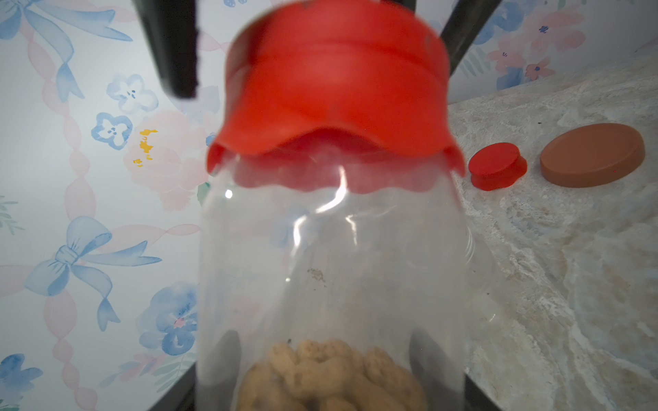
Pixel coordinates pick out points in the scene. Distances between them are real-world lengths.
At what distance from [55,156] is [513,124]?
790 millimetres

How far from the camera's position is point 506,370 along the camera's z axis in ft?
0.719

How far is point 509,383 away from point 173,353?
599mm

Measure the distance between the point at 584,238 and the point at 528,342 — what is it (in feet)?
0.397

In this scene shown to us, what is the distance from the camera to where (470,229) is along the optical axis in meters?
0.329

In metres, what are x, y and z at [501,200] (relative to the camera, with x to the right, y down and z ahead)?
(0.252, -0.011, 0.328)

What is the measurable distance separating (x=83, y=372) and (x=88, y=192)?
32.3cm

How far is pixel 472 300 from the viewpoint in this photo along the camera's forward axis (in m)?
0.272

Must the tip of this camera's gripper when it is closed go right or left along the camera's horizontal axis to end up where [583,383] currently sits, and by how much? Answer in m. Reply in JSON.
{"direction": "right", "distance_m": 0.210}

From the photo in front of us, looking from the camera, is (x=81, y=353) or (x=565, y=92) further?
(x=81, y=353)

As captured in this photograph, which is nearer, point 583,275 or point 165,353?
point 583,275

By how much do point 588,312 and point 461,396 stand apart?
0.251 meters

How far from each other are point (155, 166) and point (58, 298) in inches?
10.81

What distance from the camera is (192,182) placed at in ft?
1.607

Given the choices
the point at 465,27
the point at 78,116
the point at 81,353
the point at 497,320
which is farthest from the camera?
the point at 81,353

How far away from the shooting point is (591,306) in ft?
0.683

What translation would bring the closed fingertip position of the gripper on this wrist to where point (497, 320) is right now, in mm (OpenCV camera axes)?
(186, 61, 151)

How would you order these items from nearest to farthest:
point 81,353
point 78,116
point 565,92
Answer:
point 565,92 → point 78,116 → point 81,353

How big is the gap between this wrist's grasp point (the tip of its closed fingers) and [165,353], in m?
0.583

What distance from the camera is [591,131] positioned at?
11.15 inches

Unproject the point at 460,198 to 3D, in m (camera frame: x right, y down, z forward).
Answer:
(0.220, -0.016, 0.372)

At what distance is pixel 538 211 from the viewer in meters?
0.286

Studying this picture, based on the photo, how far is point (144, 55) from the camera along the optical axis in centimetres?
43.3

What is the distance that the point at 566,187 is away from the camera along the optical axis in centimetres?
28.1

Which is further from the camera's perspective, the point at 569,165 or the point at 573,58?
the point at 573,58

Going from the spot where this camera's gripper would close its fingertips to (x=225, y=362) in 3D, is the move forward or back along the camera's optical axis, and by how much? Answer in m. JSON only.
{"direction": "back", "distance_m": 0.017}

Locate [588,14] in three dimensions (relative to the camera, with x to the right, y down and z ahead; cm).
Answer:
(42.3, -29.3, 36.9)
